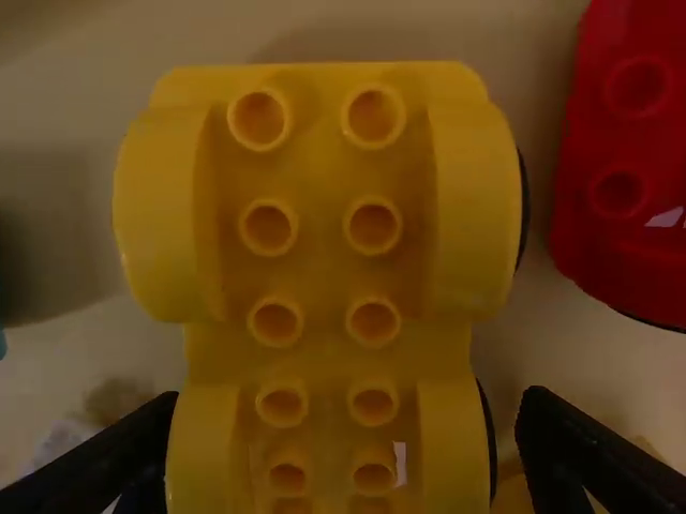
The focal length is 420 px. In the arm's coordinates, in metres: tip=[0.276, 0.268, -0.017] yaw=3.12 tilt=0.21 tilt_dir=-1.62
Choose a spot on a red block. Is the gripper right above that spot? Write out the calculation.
Red block: pixel (617, 238)
Where the gripper would land: (354, 412)
Error right in the picture ≈ 0.046 m
Error up in the picture ≈ 0.042 m
Picture right, in the arm's axes = (cos(yaw), sin(yaw)) = (cos(3.12), sin(3.12)) = (-1.000, 0.022)
Picture up, in the arm's axes = (-sin(yaw), cos(yaw)) = (-0.022, -1.000)
Move = error right × picture right + error up × picture up = 0.046 × (-1.000, 0.022) + 0.042 × (-0.022, -1.000) = (-0.047, -0.041) m
Goal = tip + move = (0.276, 0.268) + (-0.047, -0.041) = (0.229, 0.227) m
Length of the move = √((-0.047)² + (-0.041)²) = 0.062 m
Lined up (within 0.02 m)? 0.062 ≥ 0.02, so no
